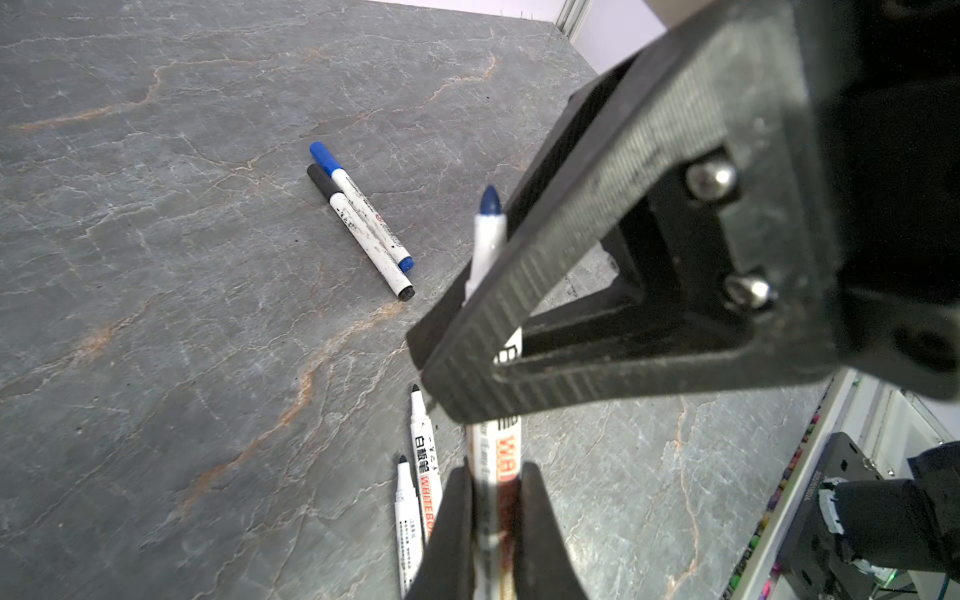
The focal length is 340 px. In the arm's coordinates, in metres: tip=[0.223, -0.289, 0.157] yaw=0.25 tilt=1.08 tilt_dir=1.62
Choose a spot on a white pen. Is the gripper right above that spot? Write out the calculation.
White pen: pixel (405, 505)
Spot straight below the gripper: (406, 514)
Offset right in the picture ≈ 0.000 m
Offset up in the picture ≈ 0.004 m
Picture right, in the arm's axes = (cos(yaw), sin(yaw)) = (cos(0.25), sin(0.25)) = (0.969, 0.247)
Picture up, in the arm's axes = (-sin(yaw), cos(yaw)) = (-0.247, 0.969)
Move = offset right · picture right + offset up · picture up = 0.000 · (0.969, 0.247) + 0.004 · (-0.247, 0.969) = (-0.001, 0.004) m
Target = tip + move = (0.223, -0.289) + (-0.001, 0.004) = (0.222, -0.285) m
Distance to move = √((-0.001)² + 0.004²) = 0.004 m
Lined up (within 0.02 m)? 0.004 < 0.02, so yes
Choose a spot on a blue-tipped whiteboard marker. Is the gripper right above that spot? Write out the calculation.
Blue-tipped whiteboard marker: pixel (325, 159)
Spot straight below the gripper: (406, 514)
Offset right in the picture ≈ -0.100 m
Offset up in the picture ≈ 0.246 m
Picture right, in the arm's axes = (cos(yaw), sin(yaw)) = (cos(0.25), sin(0.25)) = (0.969, 0.247)
Picture up, in the arm's axes = (-sin(yaw), cos(yaw)) = (-0.247, 0.969)
Move = offset right · picture right + offset up · picture up = -0.100 · (0.969, 0.247) + 0.246 · (-0.247, 0.969) = (-0.158, 0.214) m
Target = tip + move = (0.223, -0.289) + (-0.158, 0.214) = (0.065, -0.075) m
Distance to move = √((-0.158)² + 0.214²) = 0.266 m
Lined up (within 0.02 m)? 0.266 ≥ 0.02, so no
